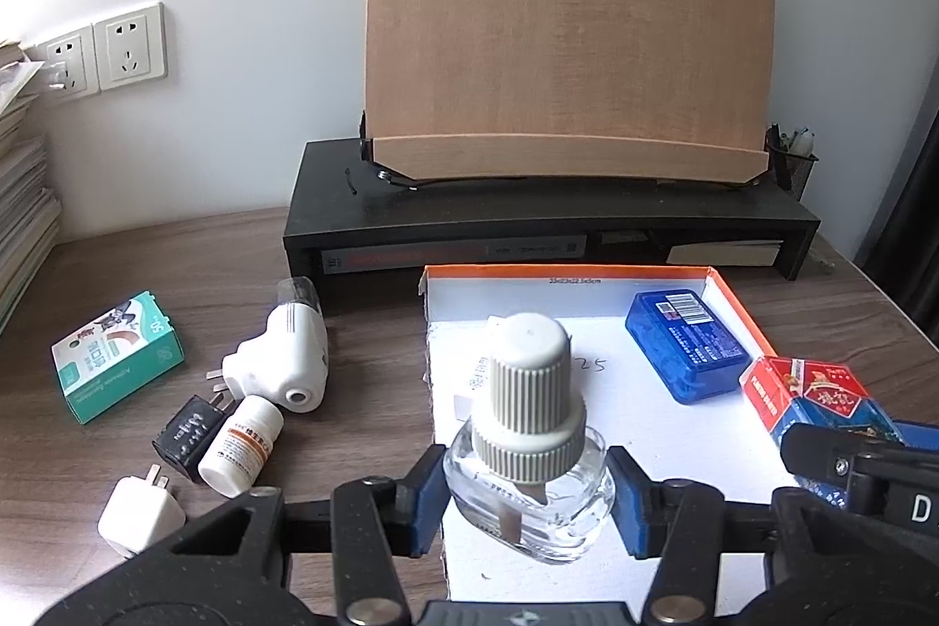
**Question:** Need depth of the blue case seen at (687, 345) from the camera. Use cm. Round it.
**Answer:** 35 cm

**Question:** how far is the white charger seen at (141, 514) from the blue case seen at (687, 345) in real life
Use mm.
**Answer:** 356 mm

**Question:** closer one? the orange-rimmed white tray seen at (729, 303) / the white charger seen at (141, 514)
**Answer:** the white charger

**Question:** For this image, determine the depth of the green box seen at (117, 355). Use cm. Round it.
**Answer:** 28 cm

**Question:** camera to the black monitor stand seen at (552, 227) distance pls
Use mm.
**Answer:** 383 mm

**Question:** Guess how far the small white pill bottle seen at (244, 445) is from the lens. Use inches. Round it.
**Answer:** 10 in

